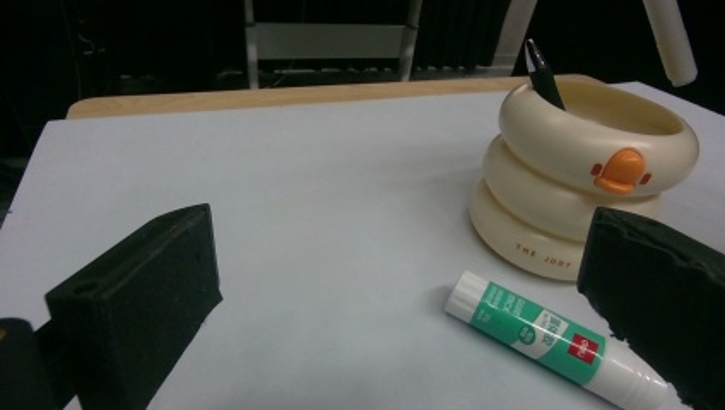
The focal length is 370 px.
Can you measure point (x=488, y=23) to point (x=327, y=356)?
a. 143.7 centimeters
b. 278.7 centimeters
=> b. 278.7 centimeters
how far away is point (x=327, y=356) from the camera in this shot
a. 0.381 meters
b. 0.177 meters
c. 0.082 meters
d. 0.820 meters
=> b. 0.177 meters
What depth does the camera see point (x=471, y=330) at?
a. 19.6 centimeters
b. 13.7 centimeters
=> a. 19.6 centimeters
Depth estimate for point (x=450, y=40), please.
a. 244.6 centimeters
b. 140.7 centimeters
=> a. 244.6 centimeters
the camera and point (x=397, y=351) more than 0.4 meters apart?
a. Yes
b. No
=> b. No
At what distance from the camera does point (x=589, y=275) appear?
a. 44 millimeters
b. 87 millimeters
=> b. 87 millimeters
